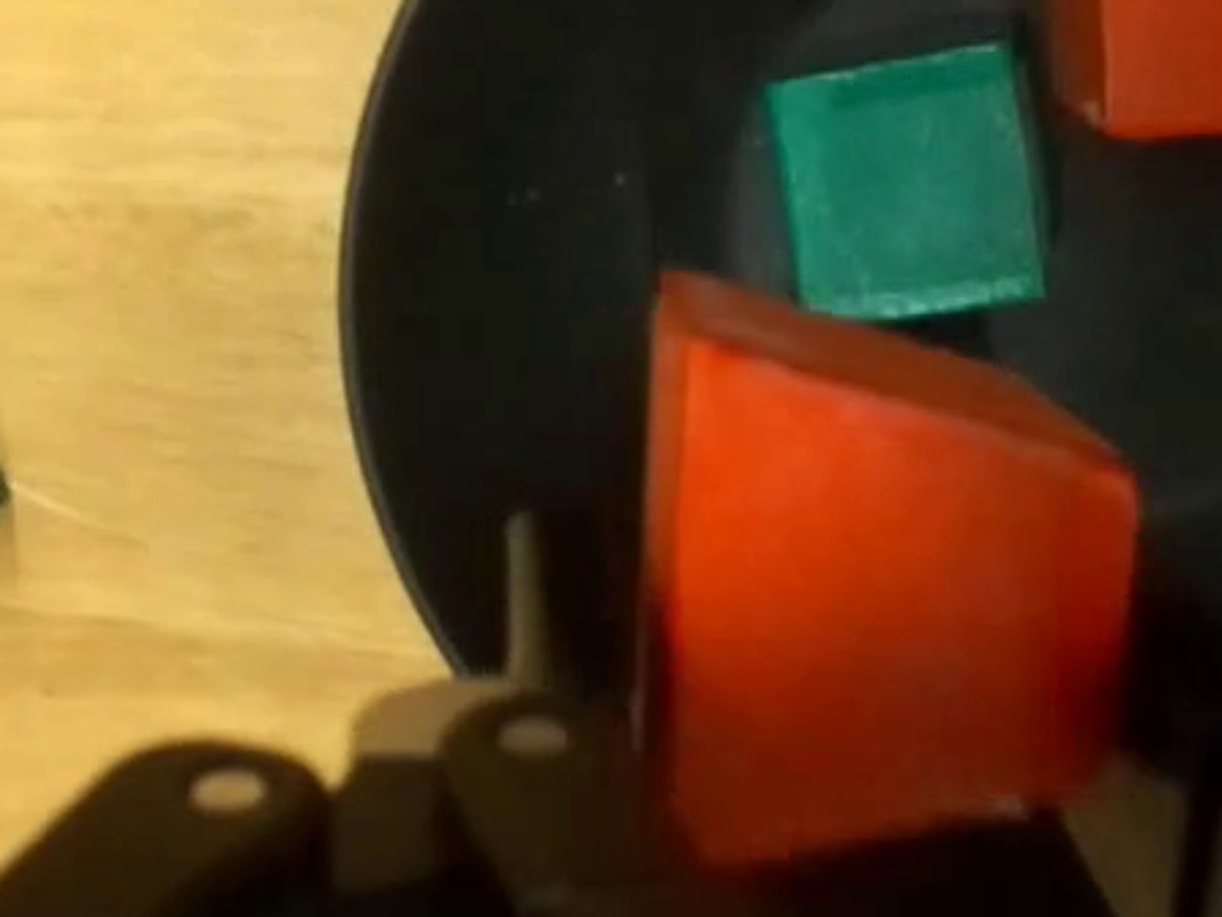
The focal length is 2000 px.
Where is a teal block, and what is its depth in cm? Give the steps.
Location: (909, 178)
Opposite edges: (778, 206), (1043, 168)
Apparent size = sqrt((1043 - 778)**2 + (206 - 168)**2) = 268 px
Real size ~ 3.3 cm
Distance from the camera = focal length * real size / apparent size = 2000 * 3.3 / 268 = 24.6 cm
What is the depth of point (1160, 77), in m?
0.229
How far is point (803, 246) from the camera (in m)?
0.259
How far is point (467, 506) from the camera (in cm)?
26.1
